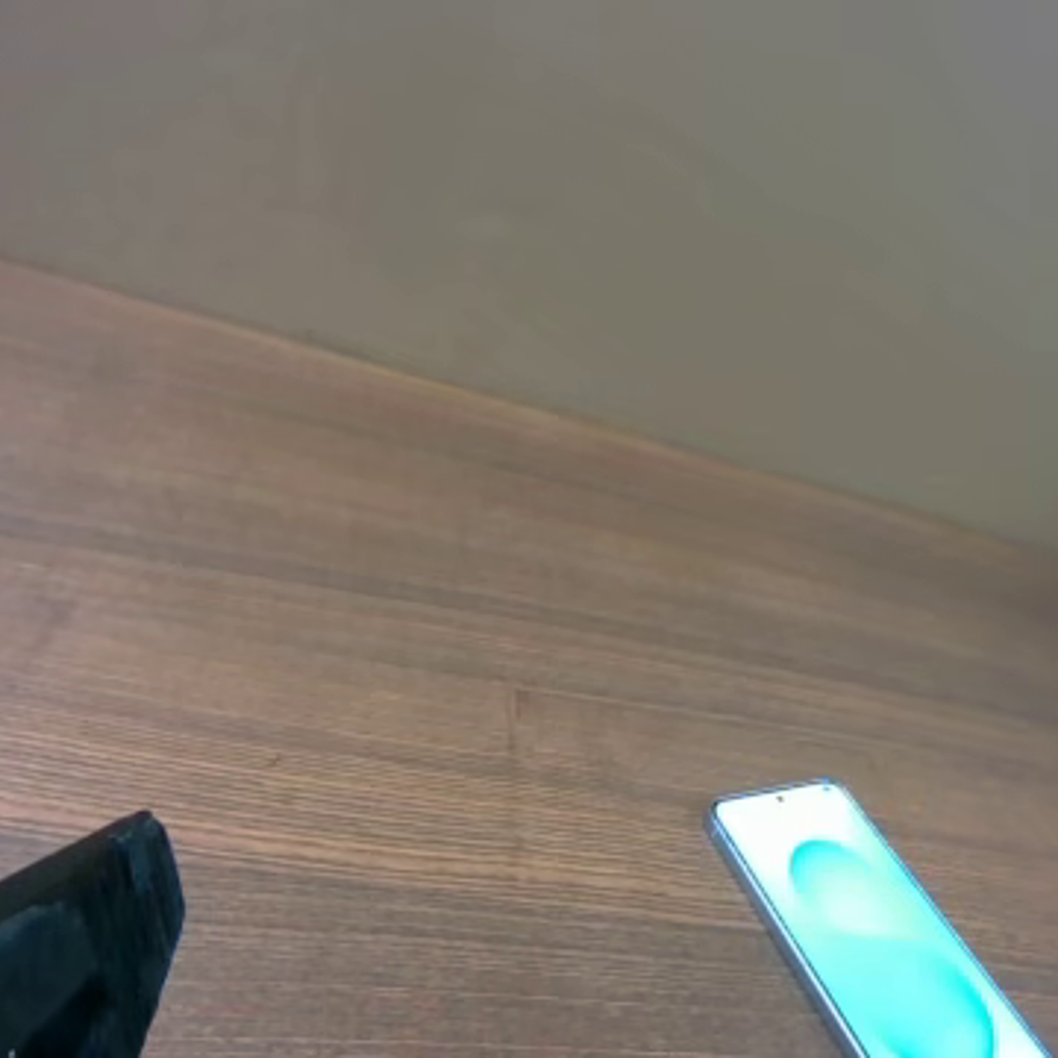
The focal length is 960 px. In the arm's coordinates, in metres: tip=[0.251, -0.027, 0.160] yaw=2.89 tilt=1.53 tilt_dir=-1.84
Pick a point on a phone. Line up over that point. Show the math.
Phone: at (897, 983)
Where the gripper would land: below the image
Error right in the image ≈ 0.153 m
Error up in the image ≈ 0.140 m
Image right, in the arm's axes = (cos(yaw), sin(yaw)) = (cos(2.89), sin(2.89)) = (-0.969, 0.249)
Image up, in the arm's axes = (-sin(yaw), cos(yaw)) = (-0.249, -0.969)
Move = error right × image right + error up × image up = 0.153 × (-0.969, 0.249) + 0.140 × (-0.249, -0.969) = (-0.183, -0.098) m
Goal = tip + move = (0.251, -0.027) + (-0.183, -0.098) = (0.068, -0.125) m
Distance to move = √((-0.183)² + (-0.098)²) = 0.208 m
Lined up before moving (within 0.02 m)? 0.208 ≥ 0.02, so no
